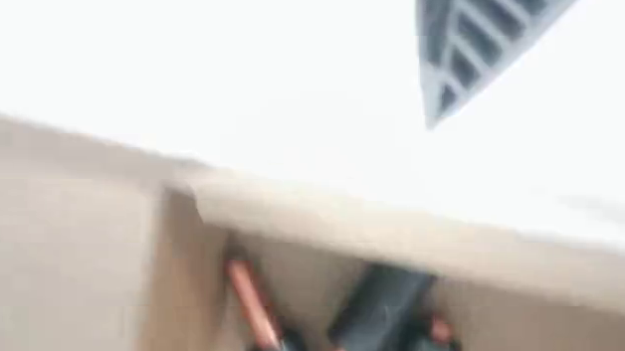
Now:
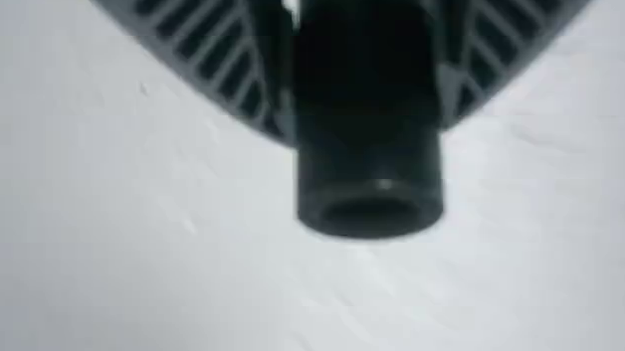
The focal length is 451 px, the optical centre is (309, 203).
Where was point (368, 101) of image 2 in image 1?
moved
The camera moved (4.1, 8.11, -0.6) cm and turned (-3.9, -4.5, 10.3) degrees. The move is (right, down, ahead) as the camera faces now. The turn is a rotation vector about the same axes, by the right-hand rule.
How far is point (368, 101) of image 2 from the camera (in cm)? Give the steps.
In image 1: it moved, so can't triangulate
Estimated depth: about 7.4 cm
